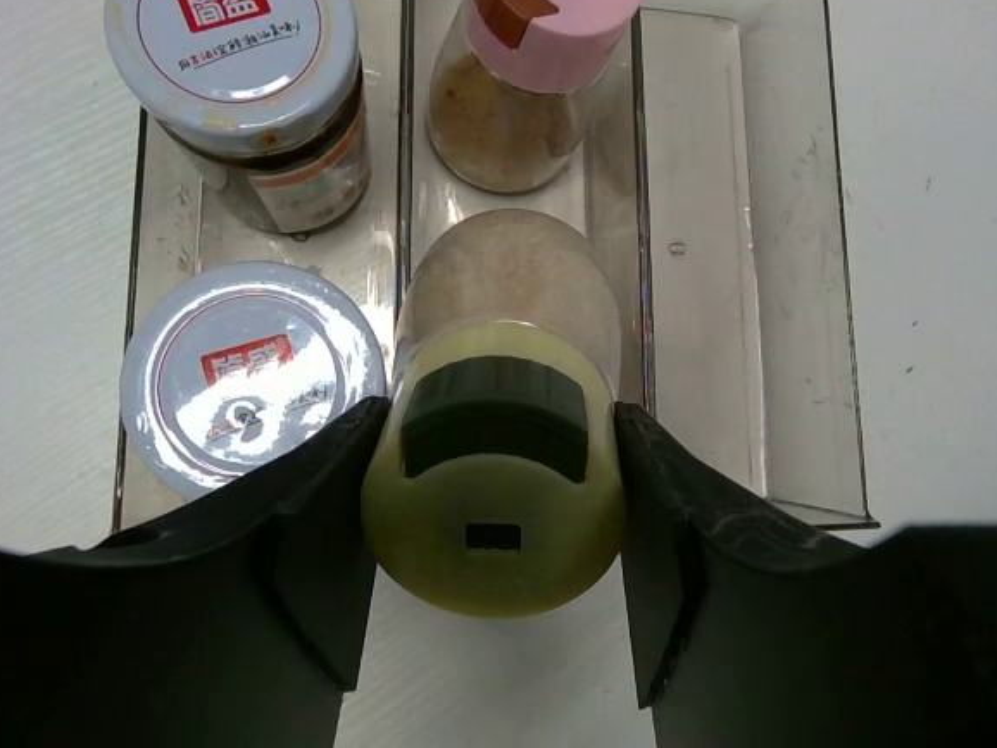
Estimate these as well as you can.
A straight line from the tray seen at (699, 183) to the pale yellow bottle seen at (492, 488) would be 9.0 inches long.
The tray sits 11.9 inches from the camera.
In reality, the pale yellow bottle is 1.7 inches wide.
